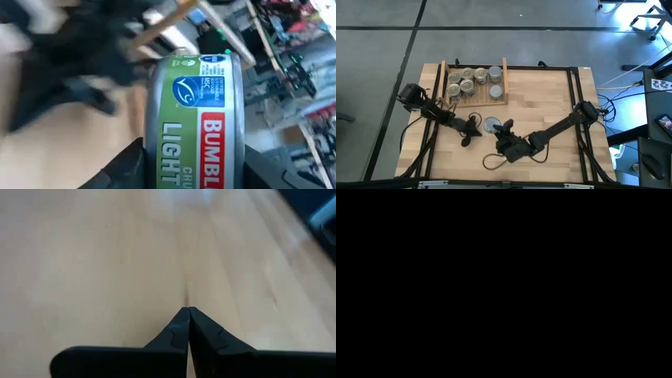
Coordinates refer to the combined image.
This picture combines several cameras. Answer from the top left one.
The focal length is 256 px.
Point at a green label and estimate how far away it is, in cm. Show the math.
Pixel: (176, 136)
Edge pixels: (157, 145), (195, 146)
Size in pixels = sqrt((195 - 157)^2 + (146 - 145)^2) = 38 px
True size: about 1.3 cm
Distance = focal length * true size / size in pixels = 256 * 1.3 / 38 = 8.8 cm
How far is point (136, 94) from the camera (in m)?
0.453
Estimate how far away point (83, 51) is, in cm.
24.6
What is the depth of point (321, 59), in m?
3.253
